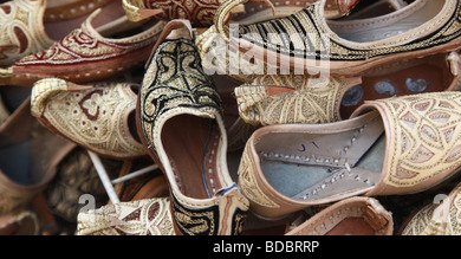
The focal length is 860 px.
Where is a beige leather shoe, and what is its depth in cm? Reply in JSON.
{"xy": [349, 34], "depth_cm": 90.5}
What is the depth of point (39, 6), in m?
0.972
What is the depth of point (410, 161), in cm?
78.7
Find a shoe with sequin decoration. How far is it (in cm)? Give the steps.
Position in the image: (189, 136)
Edge pixels: (168, 23), (213, 233)
Apparent span = sqrt((213 - 168)^2 + (233 - 23)^2) = 215 px
True span ≈ 21.6 cm
Depth = focal length * true span / apparent span = 860 * 21.6 / 215 = 86.4 cm
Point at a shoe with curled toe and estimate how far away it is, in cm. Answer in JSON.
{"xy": [367, 151], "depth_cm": 86.6}
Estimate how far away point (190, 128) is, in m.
0.898
